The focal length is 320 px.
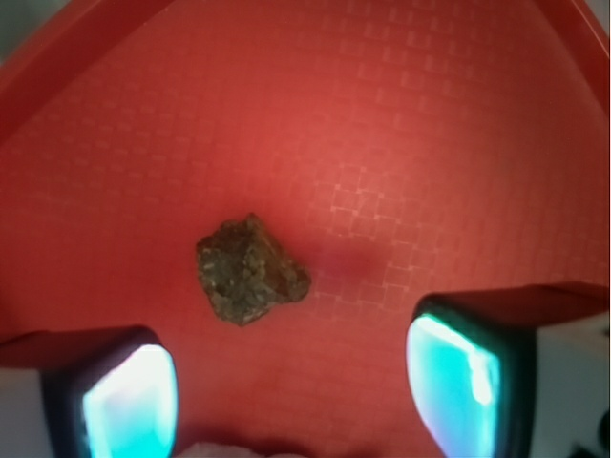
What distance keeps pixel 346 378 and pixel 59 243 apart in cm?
12.6

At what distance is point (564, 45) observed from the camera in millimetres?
114

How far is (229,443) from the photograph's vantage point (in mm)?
121

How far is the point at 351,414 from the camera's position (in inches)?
4.74

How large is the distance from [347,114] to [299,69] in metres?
0.025

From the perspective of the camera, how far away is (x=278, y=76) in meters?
0.119

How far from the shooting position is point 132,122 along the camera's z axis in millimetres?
120

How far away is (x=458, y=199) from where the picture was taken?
0.118m

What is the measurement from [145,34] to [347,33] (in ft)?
0.260

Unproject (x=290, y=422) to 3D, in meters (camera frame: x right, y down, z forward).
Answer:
(0.000, 0.074, 0.121)

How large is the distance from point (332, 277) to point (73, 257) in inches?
4.08

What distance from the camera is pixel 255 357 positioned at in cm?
12.1

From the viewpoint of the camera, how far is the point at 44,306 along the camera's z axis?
0.403ft

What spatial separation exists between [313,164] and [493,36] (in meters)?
0.088

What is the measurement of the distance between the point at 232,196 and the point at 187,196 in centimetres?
1.7

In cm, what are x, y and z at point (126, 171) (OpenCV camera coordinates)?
(-6.4, -2.4, 12.1)

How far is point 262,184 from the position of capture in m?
0.120

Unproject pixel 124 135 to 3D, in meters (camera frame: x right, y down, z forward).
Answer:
(-0.065, -0.038, 0.120)
